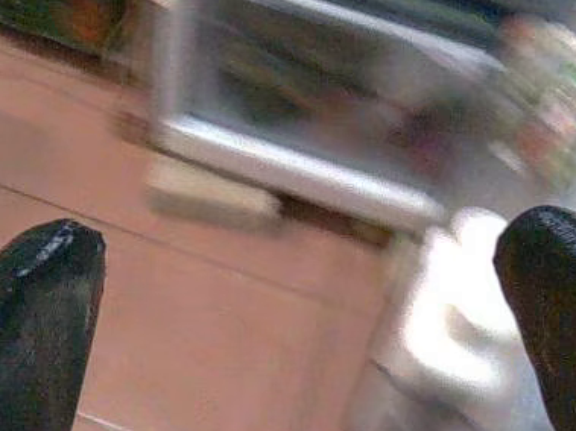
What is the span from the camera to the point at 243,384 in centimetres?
81.5

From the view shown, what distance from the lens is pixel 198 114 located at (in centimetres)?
91.4

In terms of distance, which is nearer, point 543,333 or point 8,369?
point 8,369

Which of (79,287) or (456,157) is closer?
(79,287)

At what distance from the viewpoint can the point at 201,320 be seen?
33.55 inches

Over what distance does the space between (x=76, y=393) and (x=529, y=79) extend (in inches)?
21.37

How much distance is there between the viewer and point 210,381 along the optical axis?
81.1 cm

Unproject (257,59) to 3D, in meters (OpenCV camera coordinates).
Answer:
(-0.043, -0.216, 0.835)

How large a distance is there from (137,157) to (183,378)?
0.395 meters

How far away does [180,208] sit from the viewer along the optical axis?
957mm

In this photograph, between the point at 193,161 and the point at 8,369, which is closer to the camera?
the point at 8,369

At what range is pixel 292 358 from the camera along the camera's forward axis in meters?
0.843

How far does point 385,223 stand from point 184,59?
0.381 metres

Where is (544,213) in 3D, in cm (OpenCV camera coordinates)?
(4.1, 0.0, 9.9)

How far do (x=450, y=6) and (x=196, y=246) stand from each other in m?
0.491

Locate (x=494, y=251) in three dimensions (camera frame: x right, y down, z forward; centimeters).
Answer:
(3.6, 0.6, 10.9)

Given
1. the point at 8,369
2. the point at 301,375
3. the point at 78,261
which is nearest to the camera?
the point at 8,369

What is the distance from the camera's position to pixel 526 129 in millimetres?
548

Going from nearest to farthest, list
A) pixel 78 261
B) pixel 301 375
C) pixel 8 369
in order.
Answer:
pixel 8 369 < pixel 78 261 < pixel 301 375

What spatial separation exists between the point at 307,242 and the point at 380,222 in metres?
0.118

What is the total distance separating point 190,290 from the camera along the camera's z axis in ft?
2.876

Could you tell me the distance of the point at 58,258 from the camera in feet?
0.272

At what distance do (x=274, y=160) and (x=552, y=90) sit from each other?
1.476ft
